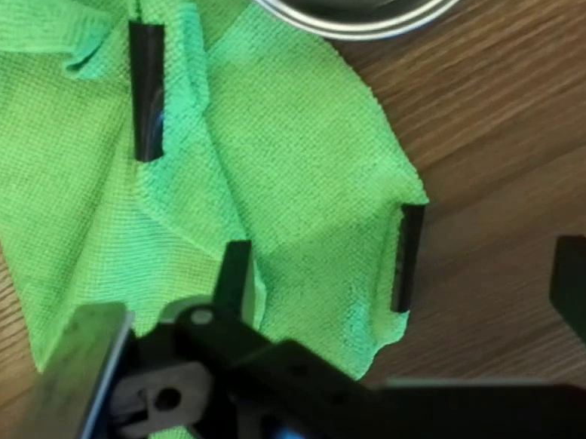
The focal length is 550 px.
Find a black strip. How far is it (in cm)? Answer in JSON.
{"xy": [146, 35], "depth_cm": 18.1}
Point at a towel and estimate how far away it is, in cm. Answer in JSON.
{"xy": [283, 173], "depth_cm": 22.7}
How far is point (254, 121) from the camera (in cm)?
21.9
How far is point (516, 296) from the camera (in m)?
0.254
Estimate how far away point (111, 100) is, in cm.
22.2
